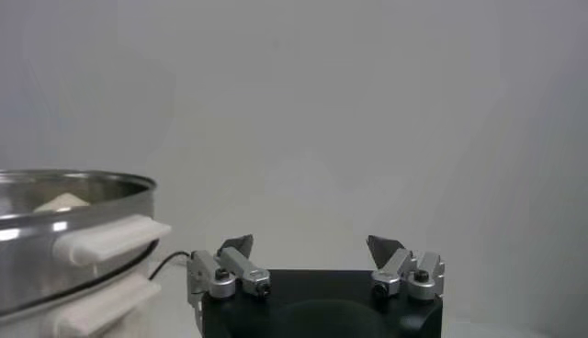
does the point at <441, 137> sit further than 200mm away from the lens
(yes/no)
yes
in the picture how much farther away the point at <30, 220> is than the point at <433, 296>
The point at <30, 220> is farther by 74mm.
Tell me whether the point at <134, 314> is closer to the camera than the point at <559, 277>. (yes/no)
yes
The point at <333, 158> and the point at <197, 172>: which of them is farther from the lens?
The point at <197, 172> lies farther out.
